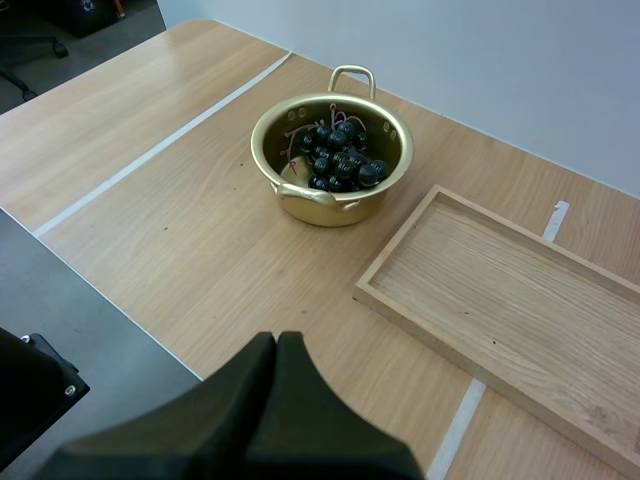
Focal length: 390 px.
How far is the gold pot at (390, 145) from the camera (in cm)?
45.0
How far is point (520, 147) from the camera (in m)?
0.499
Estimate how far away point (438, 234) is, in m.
0.407
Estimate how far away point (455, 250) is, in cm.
39.6
